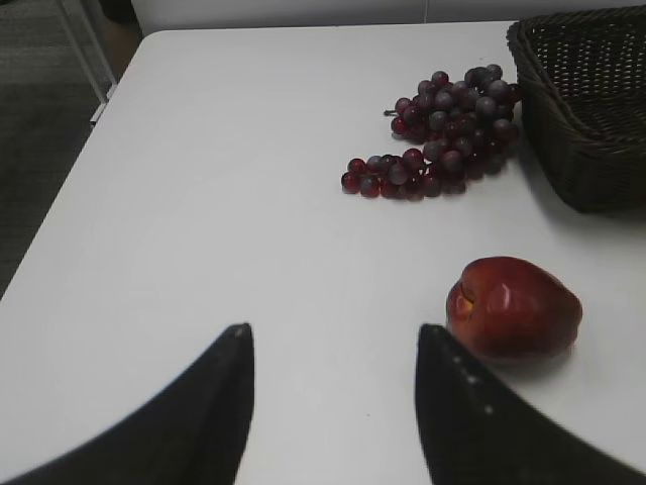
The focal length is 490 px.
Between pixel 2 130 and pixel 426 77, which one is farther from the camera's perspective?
pixel 2 130

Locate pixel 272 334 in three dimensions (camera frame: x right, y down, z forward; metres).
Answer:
(-0.041, 0.081, 0.376)

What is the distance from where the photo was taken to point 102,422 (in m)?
0.341

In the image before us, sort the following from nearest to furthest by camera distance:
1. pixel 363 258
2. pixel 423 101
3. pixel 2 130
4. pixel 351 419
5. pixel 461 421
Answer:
pixel 461 421 → pixel 351 419 → pixel 363 258 → pixel 423 101 → pixel 2 130

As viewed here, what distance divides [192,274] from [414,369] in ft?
0.644

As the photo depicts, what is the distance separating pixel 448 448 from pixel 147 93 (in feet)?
1.911

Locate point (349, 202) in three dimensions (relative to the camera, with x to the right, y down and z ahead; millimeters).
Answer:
(22, -24, 458)

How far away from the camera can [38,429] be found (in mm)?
340

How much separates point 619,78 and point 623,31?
0.044m

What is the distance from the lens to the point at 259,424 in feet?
1.095

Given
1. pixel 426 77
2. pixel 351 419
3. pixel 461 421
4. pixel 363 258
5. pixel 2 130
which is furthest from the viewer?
pixel 2 130

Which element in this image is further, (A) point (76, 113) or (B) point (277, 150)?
(A) point (76, 113)

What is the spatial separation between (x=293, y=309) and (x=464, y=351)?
11.57 inches

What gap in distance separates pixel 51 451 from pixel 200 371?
31.1 cm

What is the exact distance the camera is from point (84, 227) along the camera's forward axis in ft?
1.503

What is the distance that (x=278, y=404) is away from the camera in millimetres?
342

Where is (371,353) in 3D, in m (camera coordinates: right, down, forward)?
(0.034, 0.091, 0.361)

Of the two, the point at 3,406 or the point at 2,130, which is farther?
the point at 2,130

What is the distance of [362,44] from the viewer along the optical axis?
0.628m

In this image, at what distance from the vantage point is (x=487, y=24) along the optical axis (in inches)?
25.17

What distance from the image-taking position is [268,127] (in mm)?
535

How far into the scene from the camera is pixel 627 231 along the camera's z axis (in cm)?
41.7

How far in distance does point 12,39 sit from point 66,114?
0.686m
